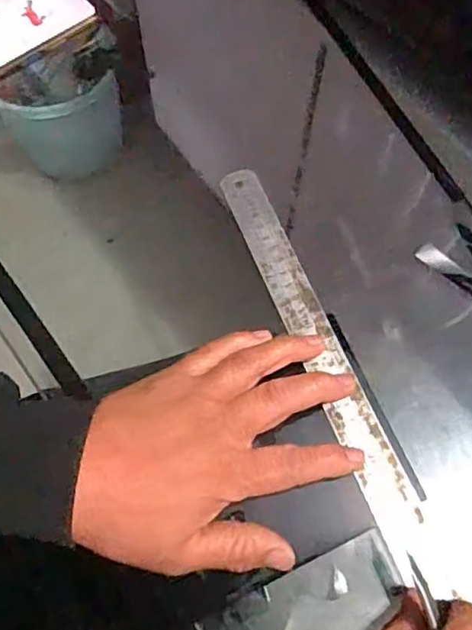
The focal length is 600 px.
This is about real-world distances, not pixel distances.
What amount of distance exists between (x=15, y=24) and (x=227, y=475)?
0.411 meters

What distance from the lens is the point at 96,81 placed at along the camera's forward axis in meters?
1.073

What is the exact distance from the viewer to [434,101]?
49.6cm

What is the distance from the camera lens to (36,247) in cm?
139.4

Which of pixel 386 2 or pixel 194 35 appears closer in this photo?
pixel 386 2

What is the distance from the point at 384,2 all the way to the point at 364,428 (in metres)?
0.363

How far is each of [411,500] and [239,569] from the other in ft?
0.364

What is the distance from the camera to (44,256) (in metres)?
1.401

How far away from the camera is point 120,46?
105.4 centimetres

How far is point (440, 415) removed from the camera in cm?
40.2

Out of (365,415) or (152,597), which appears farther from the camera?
(152,597)

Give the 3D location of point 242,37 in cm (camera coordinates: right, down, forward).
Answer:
(1.2, -50.1, 104.6)

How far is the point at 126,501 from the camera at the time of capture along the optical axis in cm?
33.0

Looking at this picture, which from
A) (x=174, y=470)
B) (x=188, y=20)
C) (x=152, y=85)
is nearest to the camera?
(x=174, y=470)

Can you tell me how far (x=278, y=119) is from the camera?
3.850ft

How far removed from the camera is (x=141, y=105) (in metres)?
1.157

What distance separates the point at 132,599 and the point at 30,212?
3.518 feet

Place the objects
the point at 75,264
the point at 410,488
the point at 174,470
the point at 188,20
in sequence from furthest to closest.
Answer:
the point at 75,264 > the point at 188,20 > the point at 410,488 > the point at 174,470

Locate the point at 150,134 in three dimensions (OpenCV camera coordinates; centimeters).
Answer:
(-17.5, -36.9, 121.1)

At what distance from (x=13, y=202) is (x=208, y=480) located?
1.157 m

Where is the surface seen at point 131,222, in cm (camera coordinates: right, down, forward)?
(-23.6, -21.0, 135.6)

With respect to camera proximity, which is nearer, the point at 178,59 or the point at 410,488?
the point at 410,488

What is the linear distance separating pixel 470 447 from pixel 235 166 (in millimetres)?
956
